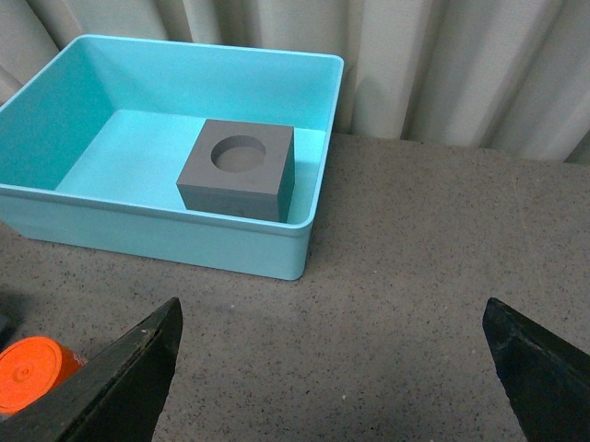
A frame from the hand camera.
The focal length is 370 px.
**Question:** If you measured straight from the spot at 283,61 to the spot at 126,281 with a ruler, what would you get (inches)? No need to be exact. Answer in JSON.
**Answer:** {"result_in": 11}

**Question:** Report the depth value at the spot at 126,281. In inches, please. No need to be exact. Answer in JSON.
**Answer:** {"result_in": 14}

**Question:** If you stretched a string from the spot at 281,365 straight to the spot at 220,25, how long would it be (inches)? No need to be exact. Answer in JSON.
**Answer:** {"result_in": 15}

**Question:** Let me know whether the spot at 283,61 is farther from the camera than 40in. Answer in JSON.
**Answer:** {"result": false}

**Question:** What distance is the spot at 380,34 from the camera at (inches)? No need to be exact. Answer in JSON.
**Answer:** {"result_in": 15}

